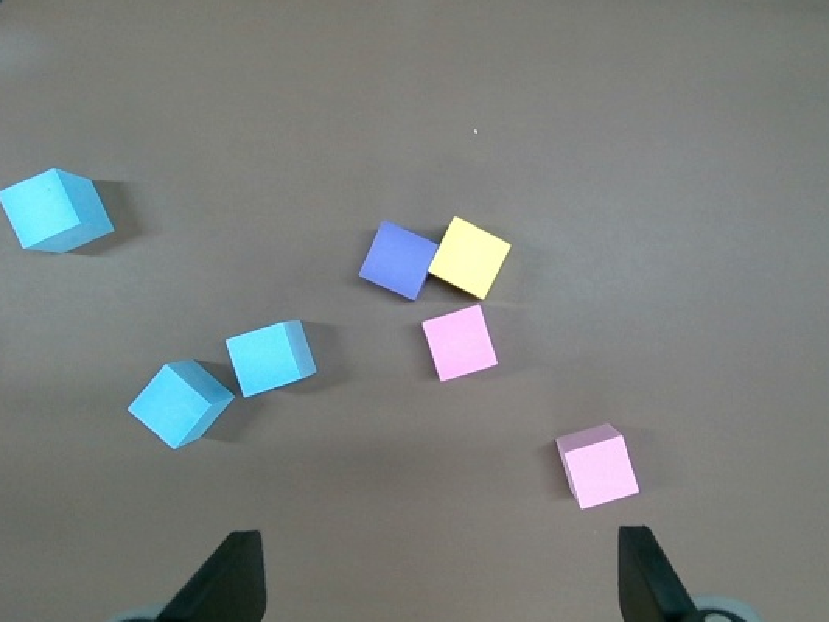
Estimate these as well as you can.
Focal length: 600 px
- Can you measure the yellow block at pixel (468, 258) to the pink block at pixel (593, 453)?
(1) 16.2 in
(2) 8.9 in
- 2
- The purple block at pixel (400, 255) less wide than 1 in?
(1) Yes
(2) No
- 2
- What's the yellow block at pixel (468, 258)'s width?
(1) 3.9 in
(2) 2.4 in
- 2
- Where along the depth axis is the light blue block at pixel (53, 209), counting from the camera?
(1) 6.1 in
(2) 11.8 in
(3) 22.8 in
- 3
